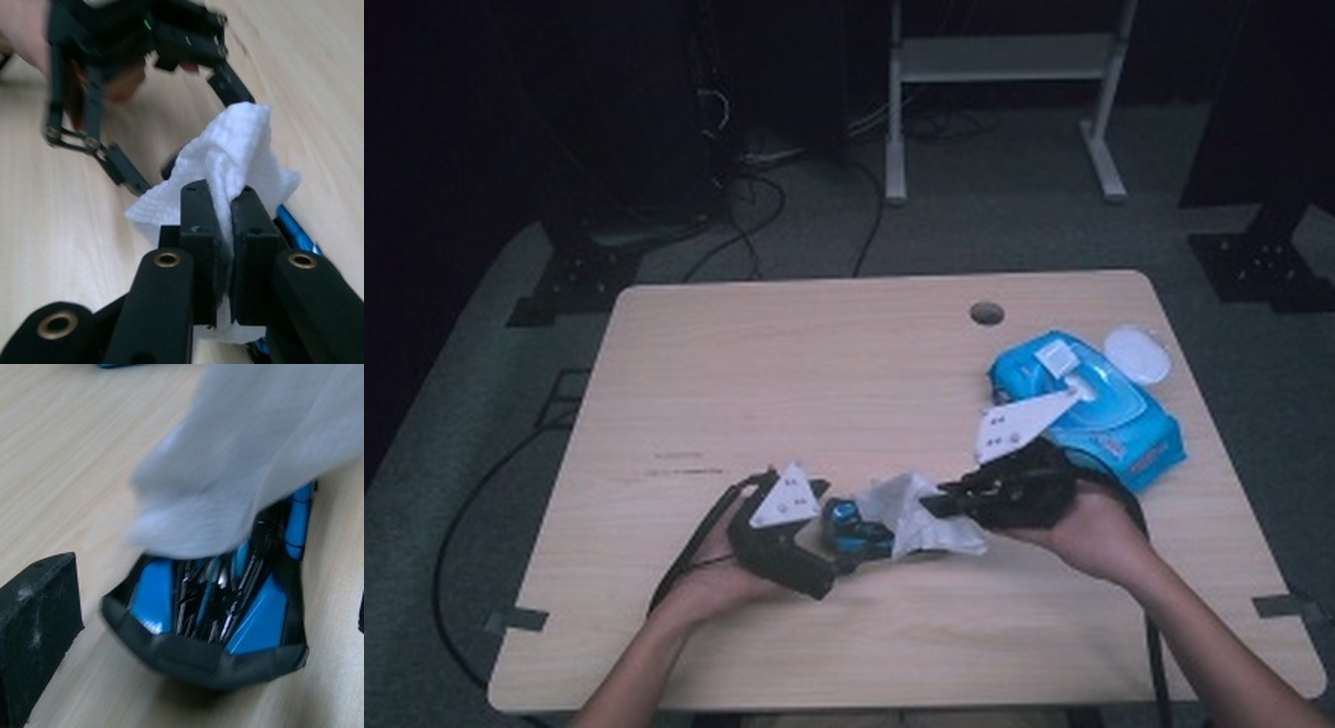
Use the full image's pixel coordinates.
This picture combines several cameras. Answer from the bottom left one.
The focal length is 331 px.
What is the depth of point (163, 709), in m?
0.12
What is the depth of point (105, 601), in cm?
11.4
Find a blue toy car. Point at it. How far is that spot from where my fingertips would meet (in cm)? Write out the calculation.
Where the fingertips would meet: at (219, 567), depth: about 11.4 cm
Blue toy car: at (214, 610), depth: about 11.3 cm
Ahead = object depth - fingertip depth = 11.3 - 11.4 = -0.1 cm
Right of the fingertips: about -0.2 cm
Down from the fingertips: about 1.5 cm
Straight-line distance = sqrt(ahead^2 + right^2 + down^2) = sqrt((-0.1)^2 + (-0.2)^2 + 1.5^2) = 1.5 cm
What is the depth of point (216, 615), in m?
0.11
